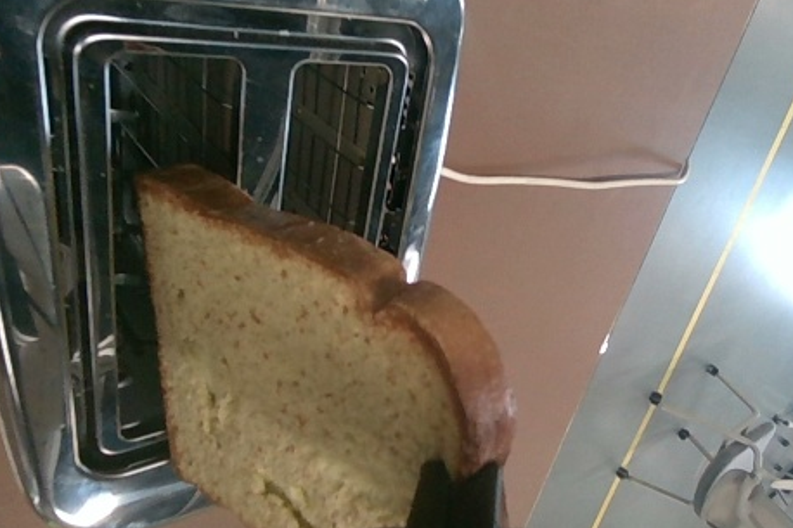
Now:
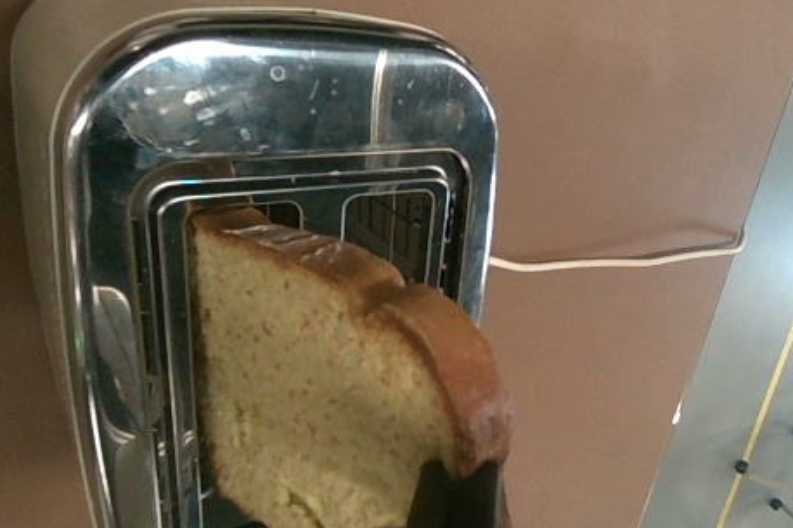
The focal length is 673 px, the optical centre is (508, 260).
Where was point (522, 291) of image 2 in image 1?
[469, 204]
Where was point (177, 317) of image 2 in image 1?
[95, 179]
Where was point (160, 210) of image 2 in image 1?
[76, 48]
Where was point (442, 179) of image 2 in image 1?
[401, 56]
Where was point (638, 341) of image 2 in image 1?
[576, 265]
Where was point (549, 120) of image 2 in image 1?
[508, 24]
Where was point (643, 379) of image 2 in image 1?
[577, 304]
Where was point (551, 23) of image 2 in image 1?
out of view
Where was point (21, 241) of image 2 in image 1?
out of view
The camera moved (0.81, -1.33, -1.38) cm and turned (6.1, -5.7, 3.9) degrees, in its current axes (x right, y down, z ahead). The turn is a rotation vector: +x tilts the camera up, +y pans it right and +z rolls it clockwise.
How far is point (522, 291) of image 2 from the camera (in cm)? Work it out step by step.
In image 1: (469, 204)
Lens distortion: small
Corrected for the turn = (469, 204) rotated by (-6.1, 5.7, -3.9) degrees = (535, 276)
Parallax in y = 276 − 291 = -15 px
Pixels from centre = 276 − 260 = 16 px
Depth = (focal length × move down − pixels from centre × move ahead) / parallax = (673 × (-1.33) − 16 × (-1.38)) / (-15) = (-895.09 − (-22.08)) / (-15) = -873.01 / (-15) = 58.2 cm
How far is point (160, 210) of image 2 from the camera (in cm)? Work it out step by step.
In image 1: (76, 48)
Lens distortion: small
Corrected for the turn = (76, 48) rotated by (-6.1, 5.7, -3.9) degrees = (164, 159)
Parallax in y = 159 − 210 = -51 px
Pixels from centre = 159 − 260 = -101 px
Depth = (focal length × move down − pixels from centre × move ahead) / parallax = (673 × (-1.33) − (-101) × (-1.38)) / (-51) = (-895.09 − 139.38) / (-51) = -1034.47 / (-51) = 20.3 cm
